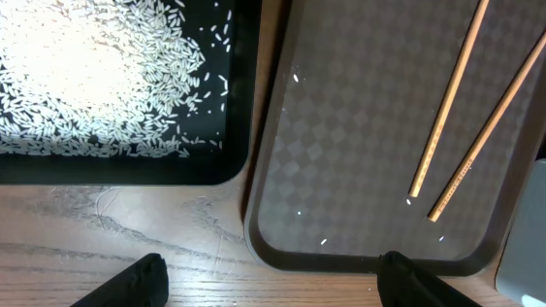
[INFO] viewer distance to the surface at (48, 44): 0.193 metres
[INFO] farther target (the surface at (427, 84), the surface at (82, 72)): The surface at (427, 84)
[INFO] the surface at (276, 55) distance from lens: 0.240 metres
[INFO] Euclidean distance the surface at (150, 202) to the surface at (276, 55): 0.146 metres
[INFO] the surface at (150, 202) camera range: 0.235 metres
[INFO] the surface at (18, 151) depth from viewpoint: 0.199 metres
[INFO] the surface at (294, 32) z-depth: 0.237 metres
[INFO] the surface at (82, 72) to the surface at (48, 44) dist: 0.024 metres
